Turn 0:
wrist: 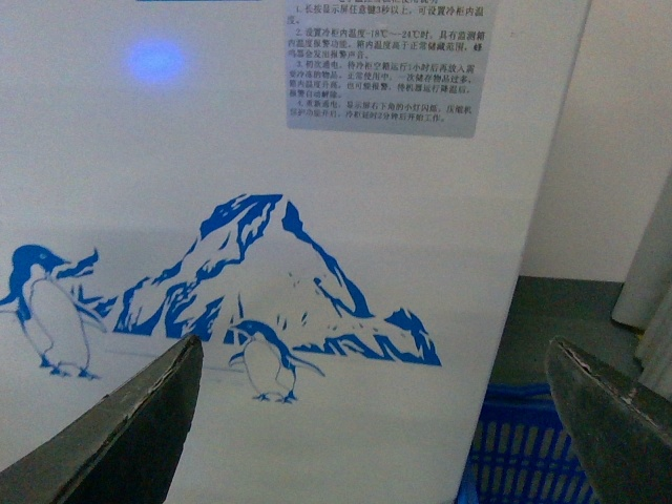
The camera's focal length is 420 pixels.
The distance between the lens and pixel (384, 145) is nine inches.
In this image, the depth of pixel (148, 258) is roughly eleven inches.
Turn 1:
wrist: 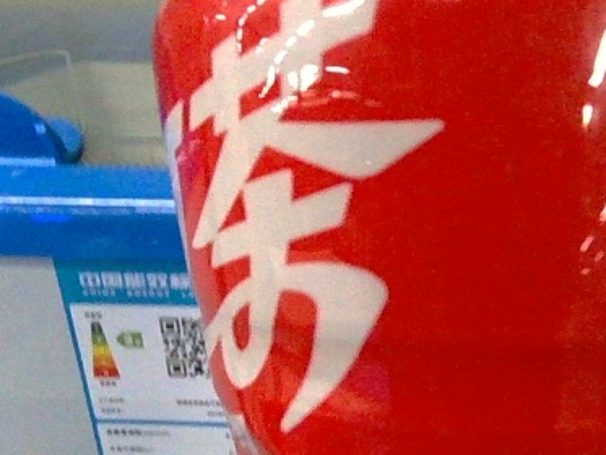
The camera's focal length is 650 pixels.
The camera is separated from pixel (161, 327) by nine inches.
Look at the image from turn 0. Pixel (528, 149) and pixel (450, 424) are eight inches apart.
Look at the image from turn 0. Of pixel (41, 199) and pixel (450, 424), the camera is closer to pixel (41, 199).
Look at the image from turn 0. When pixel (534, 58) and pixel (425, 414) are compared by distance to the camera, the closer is pixel (534, 58).
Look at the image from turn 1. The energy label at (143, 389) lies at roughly nine inches from the camera.
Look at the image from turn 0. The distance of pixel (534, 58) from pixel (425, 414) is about ten inches.
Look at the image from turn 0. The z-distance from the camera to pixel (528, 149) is nine inches.
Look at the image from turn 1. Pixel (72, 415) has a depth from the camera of nine inches.
